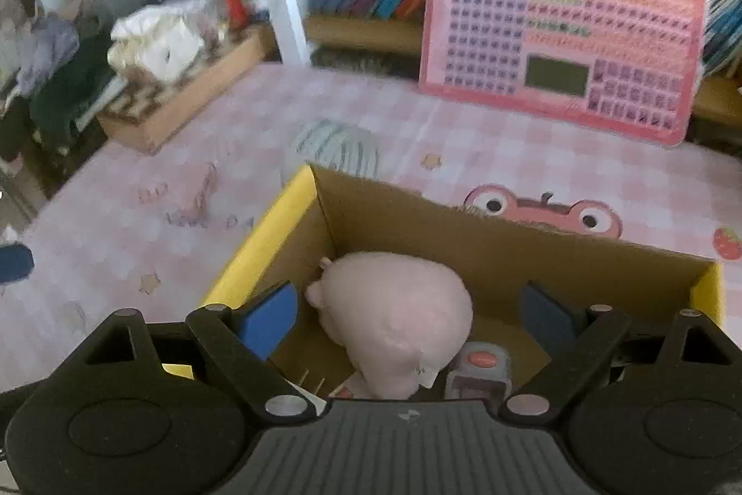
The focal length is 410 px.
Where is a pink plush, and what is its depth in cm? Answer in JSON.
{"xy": [397, 311], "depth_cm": 20.8}
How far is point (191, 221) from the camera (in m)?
0.376
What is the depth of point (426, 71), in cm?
47.5
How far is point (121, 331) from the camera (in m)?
0.070
